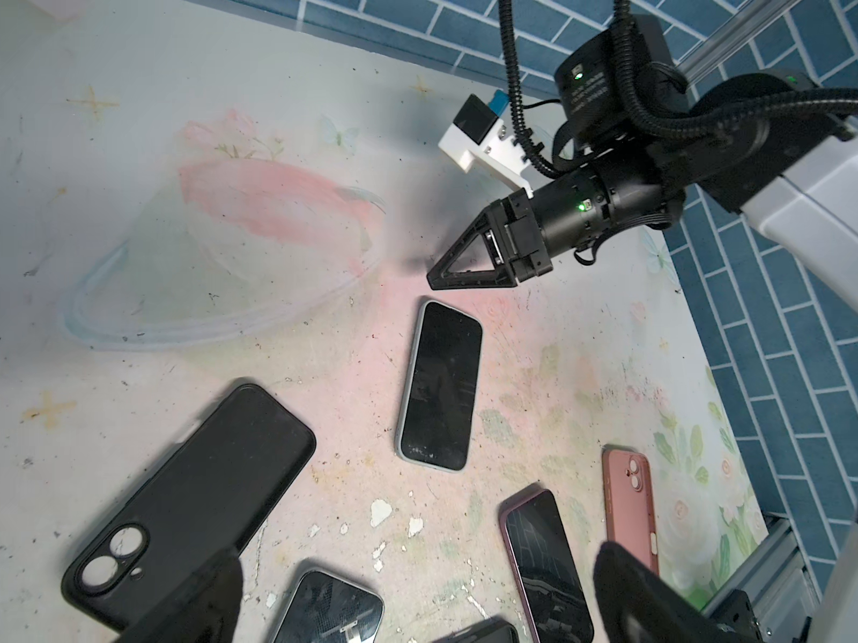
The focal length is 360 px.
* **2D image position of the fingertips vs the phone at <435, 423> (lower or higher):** lower
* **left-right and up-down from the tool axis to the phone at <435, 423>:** right: 2 cm and down: 12 cm
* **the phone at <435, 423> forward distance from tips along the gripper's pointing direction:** 21 cm
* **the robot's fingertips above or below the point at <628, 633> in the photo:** above
